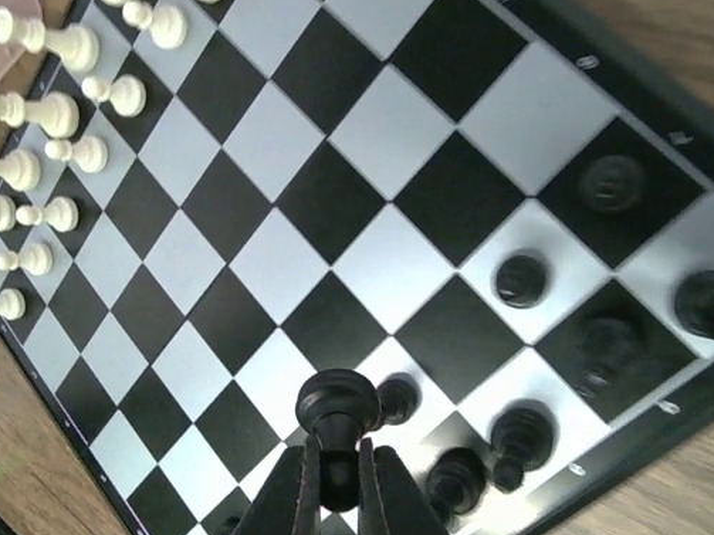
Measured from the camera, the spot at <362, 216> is 19 cm away.
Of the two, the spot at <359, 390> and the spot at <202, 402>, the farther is the spot at <202, 402>.
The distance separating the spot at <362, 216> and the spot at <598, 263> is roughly 7 cm.
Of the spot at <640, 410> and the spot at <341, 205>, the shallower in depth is the spot at <640, 410>.
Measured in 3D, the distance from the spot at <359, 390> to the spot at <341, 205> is 10 cm.
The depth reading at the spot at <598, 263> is 16 cm.
